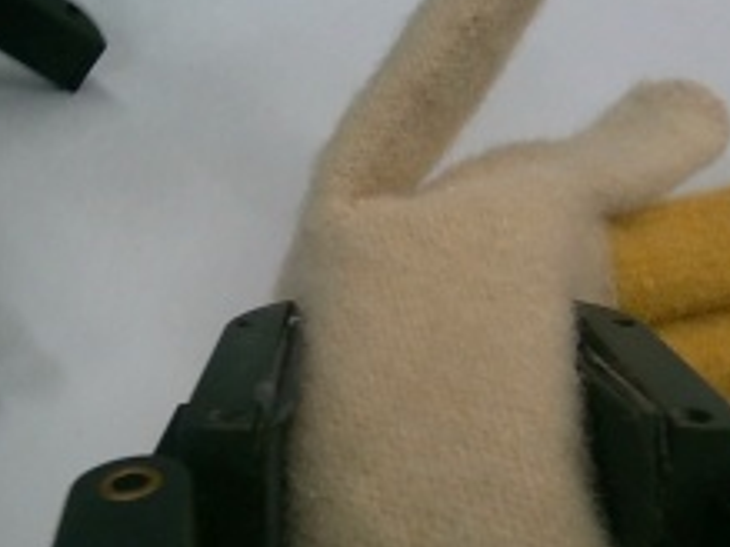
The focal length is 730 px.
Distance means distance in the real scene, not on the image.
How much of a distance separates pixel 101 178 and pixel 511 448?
14.8 cm

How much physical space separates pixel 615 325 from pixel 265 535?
1.98 inches

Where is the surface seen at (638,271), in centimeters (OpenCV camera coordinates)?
(4.3, 0.0, 11.5)

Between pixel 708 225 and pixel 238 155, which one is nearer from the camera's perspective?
pixel 708 225

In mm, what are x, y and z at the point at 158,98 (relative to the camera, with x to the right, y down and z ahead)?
(-59, -50, 211)

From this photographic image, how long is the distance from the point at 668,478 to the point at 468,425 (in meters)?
0.022

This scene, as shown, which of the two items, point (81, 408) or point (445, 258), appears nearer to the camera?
point (445, 258)

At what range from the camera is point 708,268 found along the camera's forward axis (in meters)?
0.111

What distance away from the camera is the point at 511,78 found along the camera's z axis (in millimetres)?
210

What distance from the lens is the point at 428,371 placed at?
0.286ft

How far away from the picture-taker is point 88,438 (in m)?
0.151

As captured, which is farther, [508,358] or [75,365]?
[75,365]

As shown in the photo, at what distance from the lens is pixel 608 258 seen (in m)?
0.115

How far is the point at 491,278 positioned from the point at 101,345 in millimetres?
105

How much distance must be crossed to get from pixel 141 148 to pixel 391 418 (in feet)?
0.462

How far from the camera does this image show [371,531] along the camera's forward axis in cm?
7.9

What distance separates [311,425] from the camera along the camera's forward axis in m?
0.086

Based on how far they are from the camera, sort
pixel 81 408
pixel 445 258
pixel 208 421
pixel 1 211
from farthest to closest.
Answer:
pixel 1 211 → pixel 81 408 → pixel 445 258 → pixel 208 421

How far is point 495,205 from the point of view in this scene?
0.099m

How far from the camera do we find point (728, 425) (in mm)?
70

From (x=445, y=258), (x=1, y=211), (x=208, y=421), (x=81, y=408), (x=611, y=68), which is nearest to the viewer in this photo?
(x=208, y=421)

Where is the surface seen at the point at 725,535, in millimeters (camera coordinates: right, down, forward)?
(35, 25, 68)

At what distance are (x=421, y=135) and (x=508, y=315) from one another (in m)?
0.032
